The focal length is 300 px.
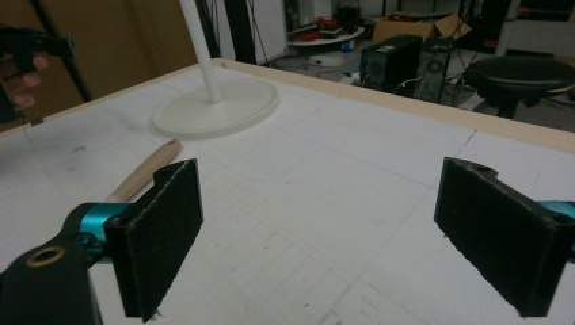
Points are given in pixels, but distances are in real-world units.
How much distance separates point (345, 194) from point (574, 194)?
190 millimetres

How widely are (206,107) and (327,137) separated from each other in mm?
212

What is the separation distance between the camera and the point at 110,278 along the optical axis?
0.234 meters

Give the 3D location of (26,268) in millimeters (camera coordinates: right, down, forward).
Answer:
(-50, 20, 56)

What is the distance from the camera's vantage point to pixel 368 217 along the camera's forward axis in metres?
0.255

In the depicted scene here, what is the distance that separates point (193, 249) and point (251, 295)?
0.071 meters

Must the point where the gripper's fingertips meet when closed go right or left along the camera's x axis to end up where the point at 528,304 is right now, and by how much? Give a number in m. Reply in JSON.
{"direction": "right", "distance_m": 0.043}

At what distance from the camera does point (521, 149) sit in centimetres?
30.6

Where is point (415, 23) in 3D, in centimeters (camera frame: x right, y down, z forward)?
(101.1, -109.0, 230.5)

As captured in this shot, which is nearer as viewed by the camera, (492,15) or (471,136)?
(471,136)

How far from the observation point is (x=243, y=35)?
54.52 inches

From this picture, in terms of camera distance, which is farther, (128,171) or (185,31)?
(185,31)

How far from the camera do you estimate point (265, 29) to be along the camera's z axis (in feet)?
8.298

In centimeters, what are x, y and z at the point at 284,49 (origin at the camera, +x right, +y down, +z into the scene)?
(-2.8, -106.2, 277.4)

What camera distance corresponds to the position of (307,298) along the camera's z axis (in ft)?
0.657

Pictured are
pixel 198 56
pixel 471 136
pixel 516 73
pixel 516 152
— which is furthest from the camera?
pixel 516 73

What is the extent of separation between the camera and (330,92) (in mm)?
497

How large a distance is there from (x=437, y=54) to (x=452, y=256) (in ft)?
5.340

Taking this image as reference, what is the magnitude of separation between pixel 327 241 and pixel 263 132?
0.206 metres

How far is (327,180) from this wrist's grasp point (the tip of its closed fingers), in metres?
0.192

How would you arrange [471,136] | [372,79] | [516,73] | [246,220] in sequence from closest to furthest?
[246,220] < [471,136] < [516,73] < [372,79]

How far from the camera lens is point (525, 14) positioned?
2.332m

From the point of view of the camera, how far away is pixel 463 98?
5.755 feet

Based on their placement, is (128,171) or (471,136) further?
(128,171)

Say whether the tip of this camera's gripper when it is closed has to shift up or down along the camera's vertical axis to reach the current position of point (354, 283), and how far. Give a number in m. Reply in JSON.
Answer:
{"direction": "down", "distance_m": 0.079}

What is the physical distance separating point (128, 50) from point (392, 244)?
199.3cm

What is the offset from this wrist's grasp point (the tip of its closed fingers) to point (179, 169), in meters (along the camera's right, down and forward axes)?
(-0.041, -0.004, -0.023)
